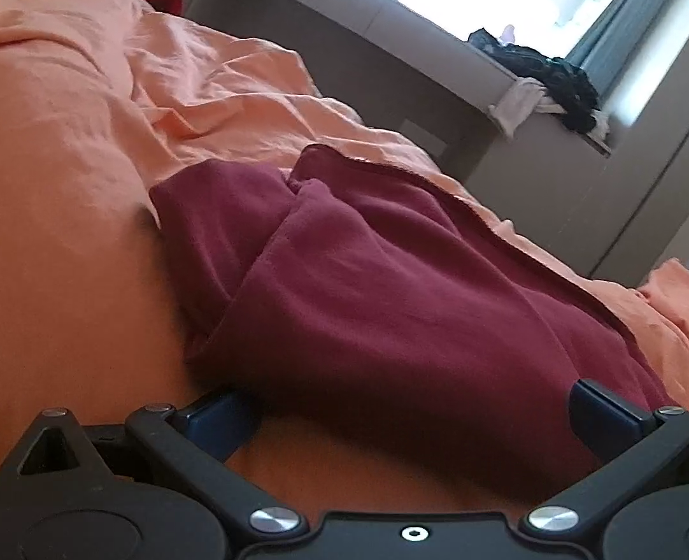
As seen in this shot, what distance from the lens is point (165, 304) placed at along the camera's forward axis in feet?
0.502

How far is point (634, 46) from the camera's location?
1.948 meters

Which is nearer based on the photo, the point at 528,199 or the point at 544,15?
the point at 528,199

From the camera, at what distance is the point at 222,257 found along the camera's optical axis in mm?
170

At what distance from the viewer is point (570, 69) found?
1742mm

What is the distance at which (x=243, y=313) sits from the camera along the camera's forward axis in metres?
0.142

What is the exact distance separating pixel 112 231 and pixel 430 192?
244mm

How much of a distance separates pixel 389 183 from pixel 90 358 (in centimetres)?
25.0

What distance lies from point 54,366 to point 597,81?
2591 millimetres

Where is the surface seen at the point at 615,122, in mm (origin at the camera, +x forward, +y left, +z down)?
(1866, -1224, -735)

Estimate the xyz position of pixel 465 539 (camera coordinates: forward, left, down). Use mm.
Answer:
(58, -15, 36)

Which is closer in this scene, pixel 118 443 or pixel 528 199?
pixel 118 443

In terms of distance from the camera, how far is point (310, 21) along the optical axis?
7.002 feet

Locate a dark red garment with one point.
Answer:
(384, 301)

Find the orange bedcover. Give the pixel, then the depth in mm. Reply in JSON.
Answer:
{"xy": [28, 186], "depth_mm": 155}

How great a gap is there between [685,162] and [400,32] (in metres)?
1.420

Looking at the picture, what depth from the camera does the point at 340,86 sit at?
2278 millimetres

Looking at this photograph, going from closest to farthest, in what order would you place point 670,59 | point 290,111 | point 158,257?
point 158,257 → point 290,111 → point 670,59

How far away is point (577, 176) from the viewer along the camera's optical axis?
6.033ft
